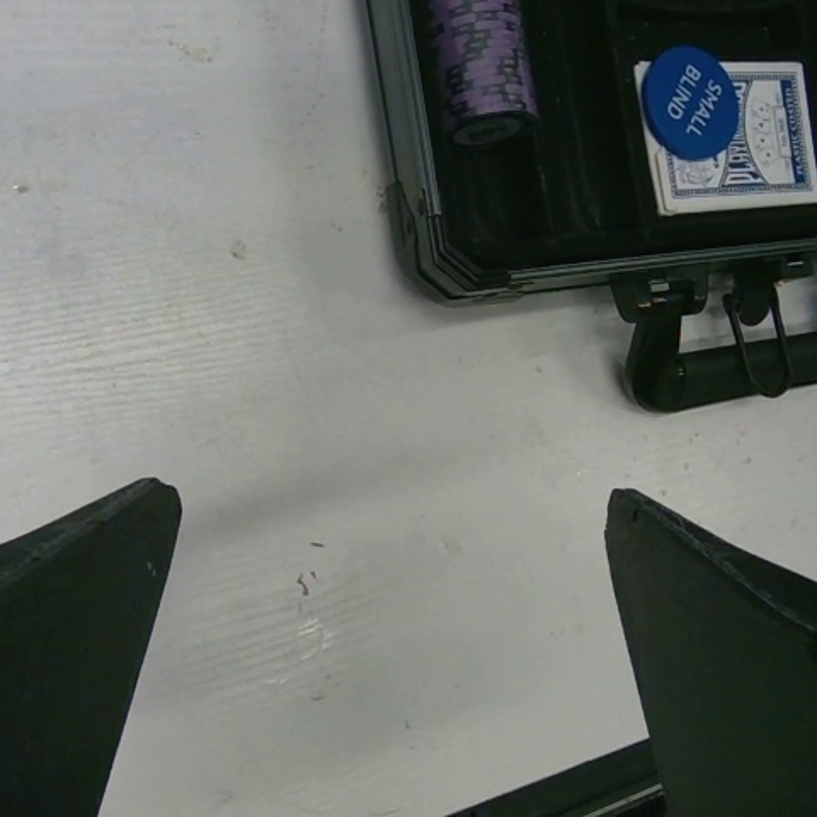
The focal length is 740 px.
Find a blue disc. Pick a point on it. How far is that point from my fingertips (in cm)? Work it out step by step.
Where the fingertips would meet: pixel (387, 501), depth ≈ 14.9 cm
Blue disc: pixel (690, 97), depth ≈ 31.3 cm
Ahead = object depth − fingertip depth = 31.3 − 14.9 = 16.4 cm
Right of the fingertips ≈ 12.4 cm
Down from the fingertips ≈ -15.4 cm
Distance = √(ahead² + right² + down²) = √(16.4² + 12.4² + (-15.4)²) = 25.7 cm
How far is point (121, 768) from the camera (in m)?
0.263
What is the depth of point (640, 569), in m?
0.125
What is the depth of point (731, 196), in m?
0.323
